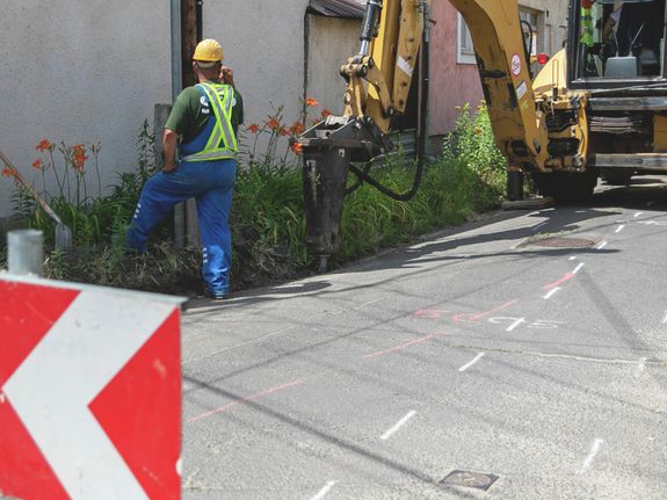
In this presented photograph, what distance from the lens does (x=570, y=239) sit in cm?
1171

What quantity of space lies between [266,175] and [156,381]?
844cm

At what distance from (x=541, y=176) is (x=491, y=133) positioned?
3.43 ft

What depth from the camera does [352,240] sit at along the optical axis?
35.8 feet

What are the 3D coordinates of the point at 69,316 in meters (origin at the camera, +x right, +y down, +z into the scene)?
(-0.64, 0.16, 2.76)

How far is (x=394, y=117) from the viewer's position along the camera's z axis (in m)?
11.0

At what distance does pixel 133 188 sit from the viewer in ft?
34.2

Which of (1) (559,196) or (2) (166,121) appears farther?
(1) (559,196)

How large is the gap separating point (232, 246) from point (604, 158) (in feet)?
19.4

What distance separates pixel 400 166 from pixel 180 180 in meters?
4.51

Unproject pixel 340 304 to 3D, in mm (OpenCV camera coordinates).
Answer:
(46, 395, 8482)

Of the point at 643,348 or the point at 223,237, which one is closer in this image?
the point at 643,348

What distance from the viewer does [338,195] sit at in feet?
33.3

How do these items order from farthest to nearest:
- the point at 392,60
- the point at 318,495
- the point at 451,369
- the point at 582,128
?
the point at 582,128, the point at 392,60, the point at 451,369, the point at 318,495

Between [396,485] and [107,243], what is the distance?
5.16m

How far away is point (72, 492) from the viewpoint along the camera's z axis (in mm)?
2819

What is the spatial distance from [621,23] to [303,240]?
19.9 feet

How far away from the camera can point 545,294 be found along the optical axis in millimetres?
8938

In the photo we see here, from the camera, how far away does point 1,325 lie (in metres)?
2.89

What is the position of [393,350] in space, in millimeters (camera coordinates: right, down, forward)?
(362, 611, 7129)

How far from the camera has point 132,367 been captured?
8.82ft

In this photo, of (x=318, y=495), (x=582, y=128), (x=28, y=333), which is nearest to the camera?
(x=28, y=333)

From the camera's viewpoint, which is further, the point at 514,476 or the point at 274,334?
the point at 274,334
